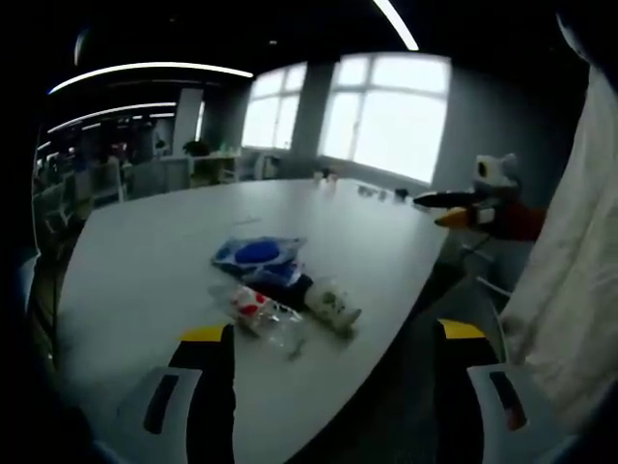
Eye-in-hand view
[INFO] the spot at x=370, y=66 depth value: 2.1 m
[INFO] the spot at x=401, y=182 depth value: 2.3 m
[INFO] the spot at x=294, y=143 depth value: 3.2 m
